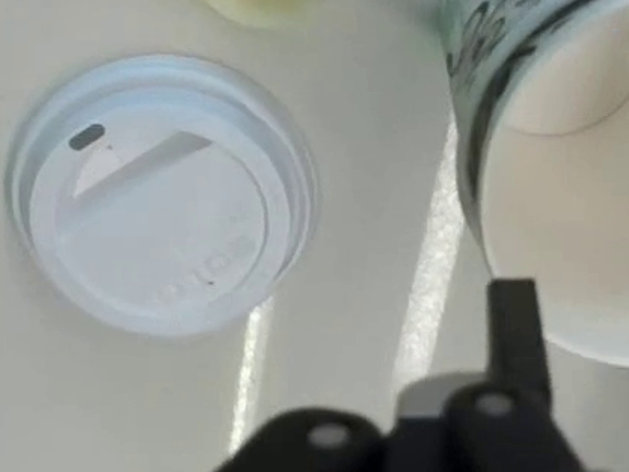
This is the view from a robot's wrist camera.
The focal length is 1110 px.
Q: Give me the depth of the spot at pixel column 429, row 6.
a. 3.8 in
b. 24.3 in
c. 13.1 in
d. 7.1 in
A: c
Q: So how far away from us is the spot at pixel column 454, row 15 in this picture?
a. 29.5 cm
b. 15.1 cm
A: a
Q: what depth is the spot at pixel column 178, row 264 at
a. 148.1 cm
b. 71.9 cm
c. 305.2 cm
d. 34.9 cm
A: d
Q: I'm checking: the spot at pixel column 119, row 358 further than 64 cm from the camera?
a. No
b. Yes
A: a
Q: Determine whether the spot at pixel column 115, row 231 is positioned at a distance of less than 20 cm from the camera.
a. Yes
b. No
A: b
